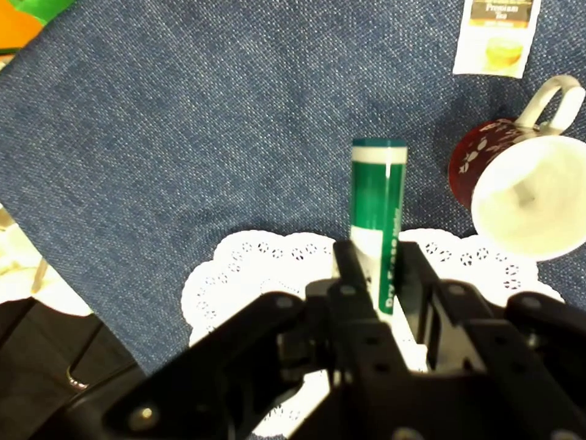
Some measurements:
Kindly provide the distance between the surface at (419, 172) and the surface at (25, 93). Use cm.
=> Roughly 37.2cm.
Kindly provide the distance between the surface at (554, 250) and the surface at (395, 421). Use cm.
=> Roughly 32.2cm.
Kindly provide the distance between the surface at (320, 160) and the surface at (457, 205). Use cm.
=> Roughly 13.6cm.
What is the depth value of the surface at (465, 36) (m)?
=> Roughly 0.369m.
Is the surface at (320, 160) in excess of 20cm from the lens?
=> Yes.
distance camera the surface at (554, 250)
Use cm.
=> Roughly 33.8cm.
